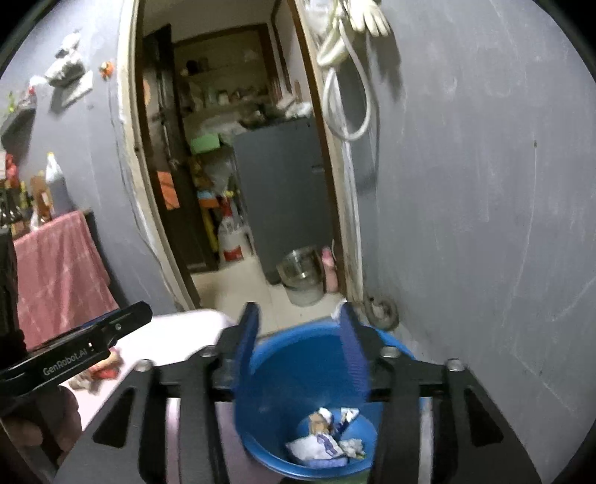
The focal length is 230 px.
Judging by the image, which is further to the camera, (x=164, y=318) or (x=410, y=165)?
(x=410, y=165)

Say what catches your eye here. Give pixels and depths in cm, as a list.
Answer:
- bin [298, 372]: 39.2 cm

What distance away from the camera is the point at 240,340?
8.8 centimetres

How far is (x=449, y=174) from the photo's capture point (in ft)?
1.457

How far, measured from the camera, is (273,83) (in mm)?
1601

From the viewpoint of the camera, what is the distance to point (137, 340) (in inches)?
11.99

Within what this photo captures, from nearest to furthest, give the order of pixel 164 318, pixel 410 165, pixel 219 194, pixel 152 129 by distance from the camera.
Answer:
pixel 164 318
pixel 410 165
pixel 152 129
pixel 219 194

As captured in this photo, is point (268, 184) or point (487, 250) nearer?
point (487, 250)

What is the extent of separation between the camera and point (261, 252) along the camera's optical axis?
3.982 feet

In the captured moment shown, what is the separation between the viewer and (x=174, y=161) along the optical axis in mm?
1303

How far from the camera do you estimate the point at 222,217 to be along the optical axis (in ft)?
5.397

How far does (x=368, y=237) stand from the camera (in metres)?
0.887

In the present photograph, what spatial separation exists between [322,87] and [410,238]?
60.7 cm

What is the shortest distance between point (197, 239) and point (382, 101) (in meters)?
1.408

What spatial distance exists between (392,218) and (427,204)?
0.199 meters

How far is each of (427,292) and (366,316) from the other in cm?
35.5

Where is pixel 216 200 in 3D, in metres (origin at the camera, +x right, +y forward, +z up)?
(-0.575, 1.572, 0.342)

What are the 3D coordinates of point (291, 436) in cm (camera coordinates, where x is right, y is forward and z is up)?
(-0.8, 37.5, -41.5)
